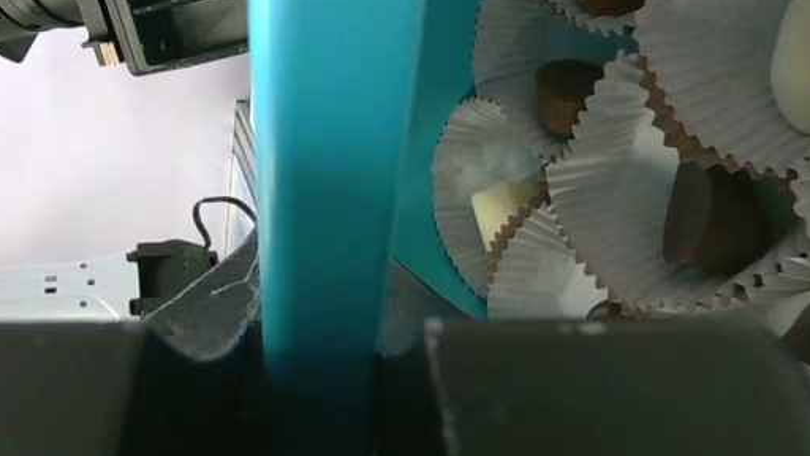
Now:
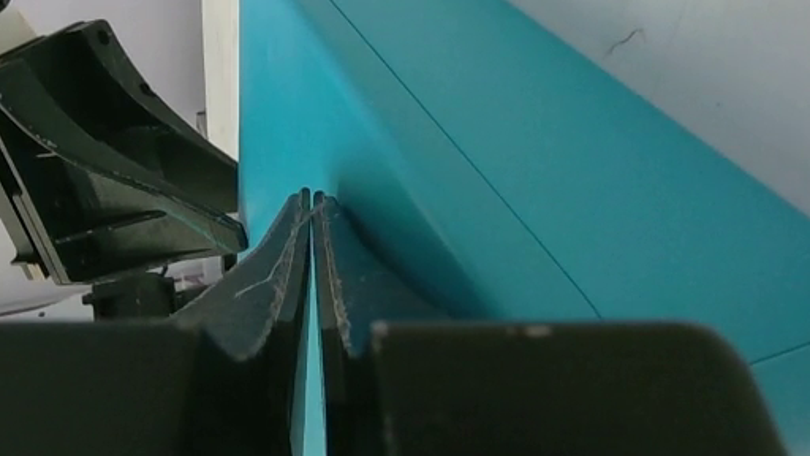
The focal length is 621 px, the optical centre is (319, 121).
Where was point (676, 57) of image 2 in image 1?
out of view
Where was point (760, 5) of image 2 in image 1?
out of view
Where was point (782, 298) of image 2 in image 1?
out of view
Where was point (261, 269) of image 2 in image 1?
on the gripper
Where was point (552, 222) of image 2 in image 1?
out of view
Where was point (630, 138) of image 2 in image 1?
out of view
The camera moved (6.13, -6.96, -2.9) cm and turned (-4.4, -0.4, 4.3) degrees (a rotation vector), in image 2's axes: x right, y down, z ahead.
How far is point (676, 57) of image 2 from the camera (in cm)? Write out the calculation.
Match in image 1: out of view, so can't triangulate
Depth: about 13.0 cm
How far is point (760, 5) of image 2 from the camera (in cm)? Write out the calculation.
Match in image 1: out of view, so can't triangulate
Depth: about 11.2 cm
